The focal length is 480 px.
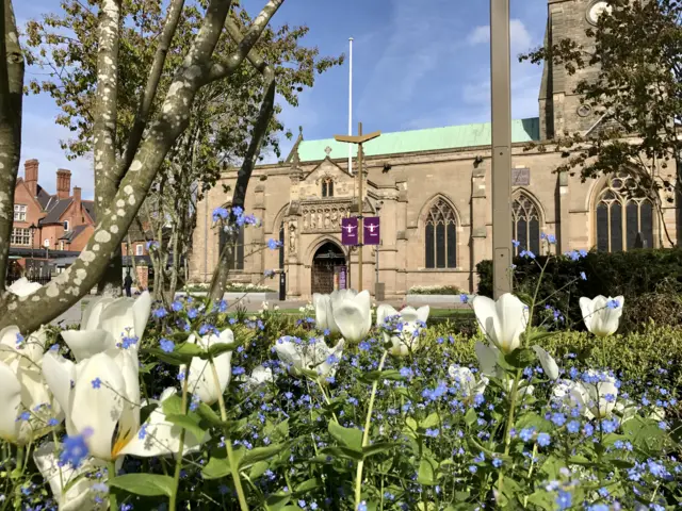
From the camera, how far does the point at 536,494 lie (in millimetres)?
1172

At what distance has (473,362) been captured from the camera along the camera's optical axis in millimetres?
3527

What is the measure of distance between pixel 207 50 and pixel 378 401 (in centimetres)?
212

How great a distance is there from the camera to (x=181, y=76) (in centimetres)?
269

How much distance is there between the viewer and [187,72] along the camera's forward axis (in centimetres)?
269

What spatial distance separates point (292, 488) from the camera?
147 centimetres

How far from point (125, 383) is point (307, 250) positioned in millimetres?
29635

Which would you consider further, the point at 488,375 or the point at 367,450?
the point at 488,375

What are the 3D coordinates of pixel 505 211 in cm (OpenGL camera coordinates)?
(153, 41, -445)

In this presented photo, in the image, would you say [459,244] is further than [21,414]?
Yes

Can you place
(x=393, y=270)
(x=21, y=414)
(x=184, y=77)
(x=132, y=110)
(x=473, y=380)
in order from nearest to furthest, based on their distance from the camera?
1. (x=21, y=414)
2. (x=473, y=380)
3. (x=184, y=77)
4. (x=132, y=110)
5. (x=393, y=270)

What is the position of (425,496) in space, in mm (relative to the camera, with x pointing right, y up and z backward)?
(235, -668, -1328)

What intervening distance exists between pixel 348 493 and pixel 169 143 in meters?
1.94

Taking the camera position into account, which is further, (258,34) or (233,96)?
(233,96)

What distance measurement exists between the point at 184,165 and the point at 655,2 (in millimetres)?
11117

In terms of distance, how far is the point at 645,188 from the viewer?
12250mm

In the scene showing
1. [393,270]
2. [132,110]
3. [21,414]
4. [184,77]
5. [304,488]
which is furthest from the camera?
[393,270]

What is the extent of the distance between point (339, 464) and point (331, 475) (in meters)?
0.19

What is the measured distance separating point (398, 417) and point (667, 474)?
860 millimetres

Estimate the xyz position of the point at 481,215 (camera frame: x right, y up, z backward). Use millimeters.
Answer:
(8715, 2485, -29828)

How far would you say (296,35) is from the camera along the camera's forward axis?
11805mm

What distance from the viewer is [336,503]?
151 centimetres

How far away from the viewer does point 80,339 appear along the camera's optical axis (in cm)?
91
